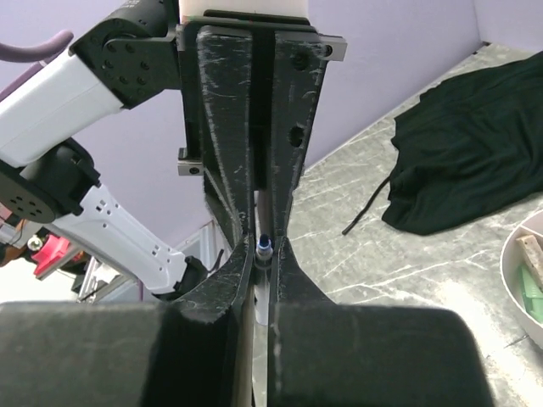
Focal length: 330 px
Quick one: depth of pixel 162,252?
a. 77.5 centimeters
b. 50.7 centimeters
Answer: b. 50.7 centimeters
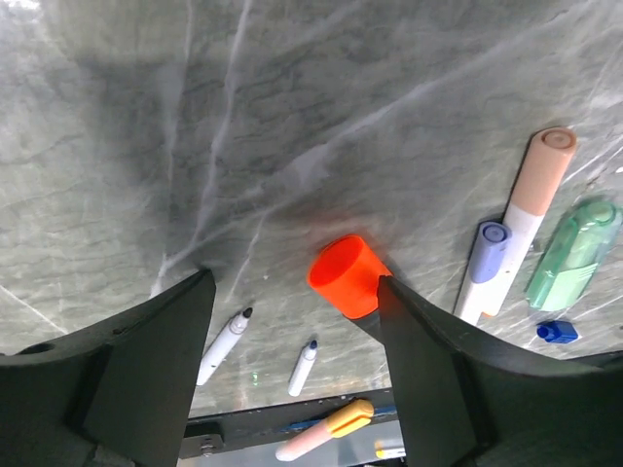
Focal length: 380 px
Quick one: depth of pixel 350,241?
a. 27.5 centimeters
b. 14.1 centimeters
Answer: b. 14.1 centimeters
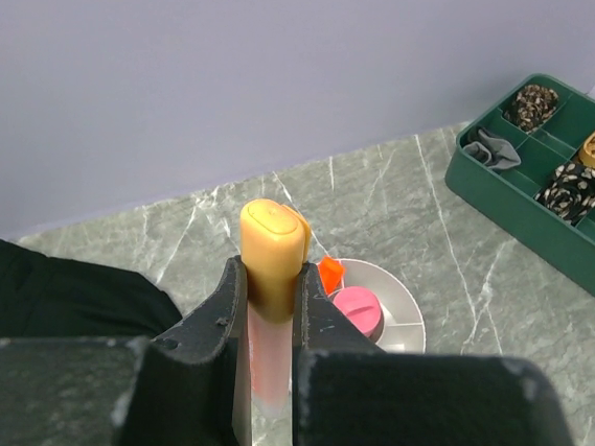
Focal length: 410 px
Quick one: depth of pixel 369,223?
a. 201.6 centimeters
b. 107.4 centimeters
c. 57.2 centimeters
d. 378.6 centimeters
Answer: c. 57.2 centimeters
